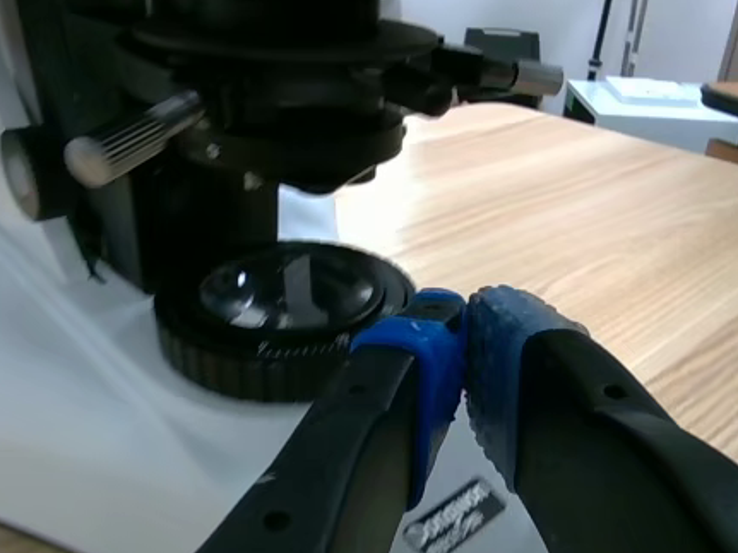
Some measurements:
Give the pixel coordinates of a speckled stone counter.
I don't see a speckled stone counter.
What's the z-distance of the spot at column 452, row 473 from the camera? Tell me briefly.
Approximately 15.0 centimetres.
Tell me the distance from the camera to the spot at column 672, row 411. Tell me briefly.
I'd estimate 26.8 centimetres.
